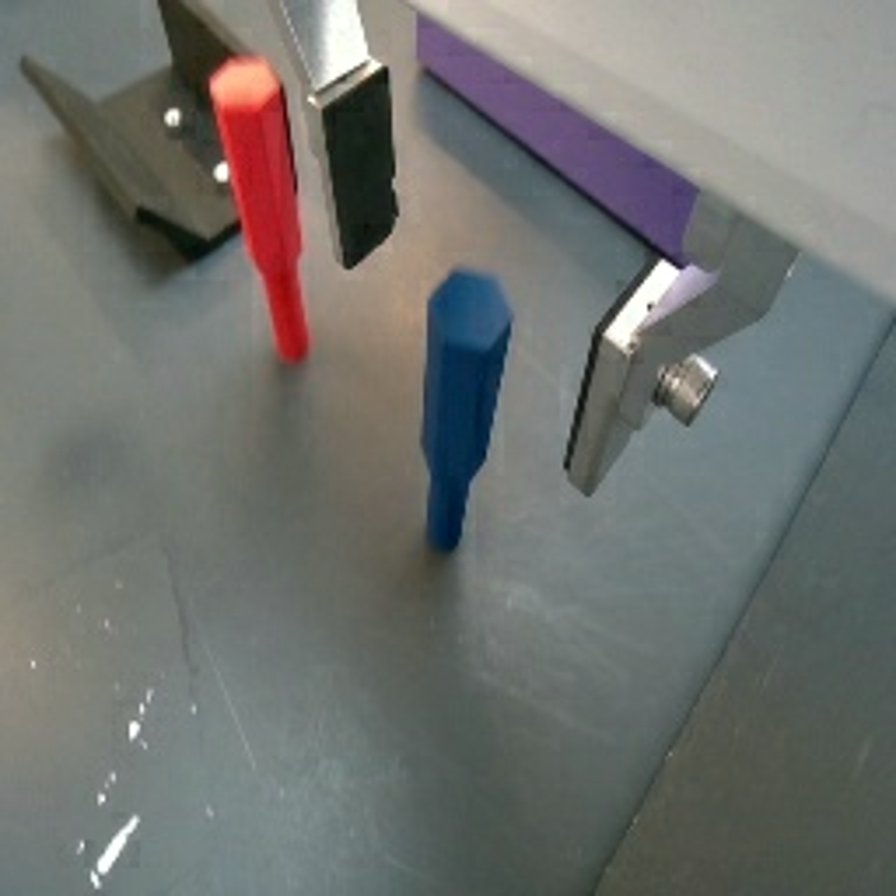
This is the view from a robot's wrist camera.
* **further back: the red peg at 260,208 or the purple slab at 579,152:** purple slab
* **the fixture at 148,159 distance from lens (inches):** 12
